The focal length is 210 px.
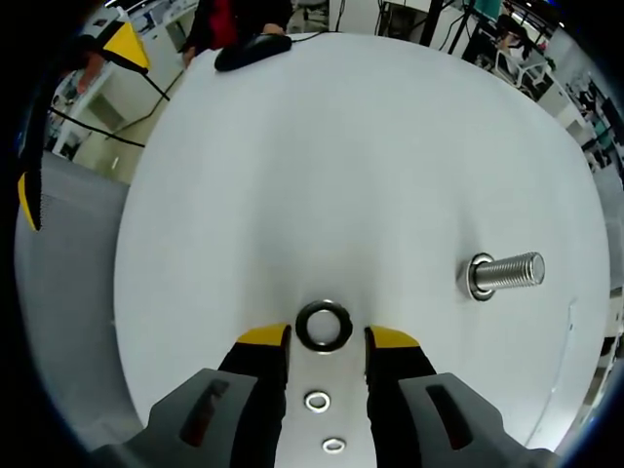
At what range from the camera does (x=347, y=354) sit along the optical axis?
11.6 cm

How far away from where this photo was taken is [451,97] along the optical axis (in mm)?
168

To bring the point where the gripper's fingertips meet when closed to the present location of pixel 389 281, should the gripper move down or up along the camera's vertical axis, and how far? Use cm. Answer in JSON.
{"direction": "up", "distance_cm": 3.4}

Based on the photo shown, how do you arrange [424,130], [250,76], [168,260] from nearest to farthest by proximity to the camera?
[168,260] < [424,130] < [250,76]

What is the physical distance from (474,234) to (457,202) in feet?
0.096

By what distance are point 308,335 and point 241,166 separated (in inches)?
5.23

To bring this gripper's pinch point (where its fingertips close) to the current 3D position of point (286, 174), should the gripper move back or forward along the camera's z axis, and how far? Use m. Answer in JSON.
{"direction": "forward", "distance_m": 0.020}

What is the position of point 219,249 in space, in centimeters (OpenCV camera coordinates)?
(-6.9, 0.7, 13.4)

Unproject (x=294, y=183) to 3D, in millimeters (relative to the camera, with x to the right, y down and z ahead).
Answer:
(-17, -39, 143)

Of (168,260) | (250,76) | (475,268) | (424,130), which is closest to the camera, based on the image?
(475,268)

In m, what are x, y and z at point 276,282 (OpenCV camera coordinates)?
(-0.027, 0.028, 0.128)

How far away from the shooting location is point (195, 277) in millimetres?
130

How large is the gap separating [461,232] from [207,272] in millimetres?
190

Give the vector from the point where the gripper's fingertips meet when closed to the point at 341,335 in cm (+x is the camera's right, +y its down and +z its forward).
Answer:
(1.0, -0.1, -0.7)

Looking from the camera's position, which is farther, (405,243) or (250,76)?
(250,76)

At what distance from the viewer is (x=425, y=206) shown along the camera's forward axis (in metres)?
0.137

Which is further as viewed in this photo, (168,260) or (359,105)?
(359,105)

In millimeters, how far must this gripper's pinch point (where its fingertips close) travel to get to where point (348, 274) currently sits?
42

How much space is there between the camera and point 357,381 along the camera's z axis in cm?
11.1

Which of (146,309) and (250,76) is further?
(250,76)

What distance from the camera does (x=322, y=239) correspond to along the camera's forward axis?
0.133m

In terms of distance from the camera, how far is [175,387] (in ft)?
0.356

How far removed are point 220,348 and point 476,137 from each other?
30.1 centimetres

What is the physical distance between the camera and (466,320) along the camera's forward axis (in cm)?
11.6

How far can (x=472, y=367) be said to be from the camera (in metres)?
0.106

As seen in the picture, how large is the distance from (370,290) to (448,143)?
15.1 centimetres

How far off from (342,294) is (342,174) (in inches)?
3.29
